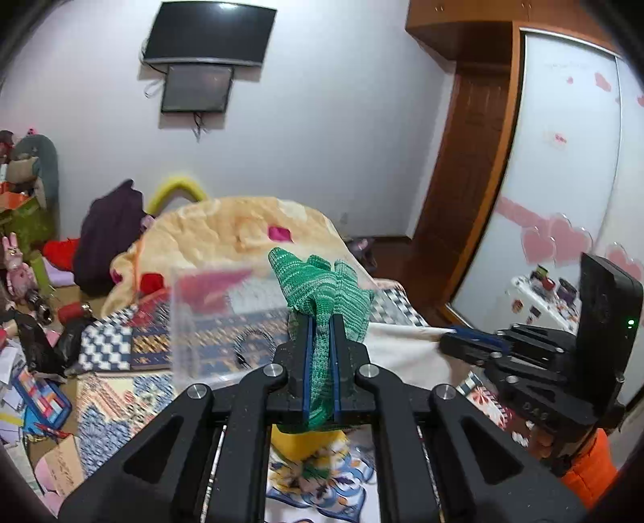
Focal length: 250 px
- deeper object, the green knitted cloth near [322, 288] vs the wooden wardrobe near [462, 161]: wooden wardrobe
- camera range to the surface at [376, 217] (m): 2.22
- the surface at [252, 181] distance from viewpoint (m): 1.53
- the surface at [481, 103] range from camera (m): 1.51
- distance camera to the surface at [118, 307] (m): 0.43
- the surface at [422, 246] camera distance (m): 2.38
- the surface at [223, 112] distance to camera (m): 1.16
- the surface at [156, 162] depth estimate (m): 1.15
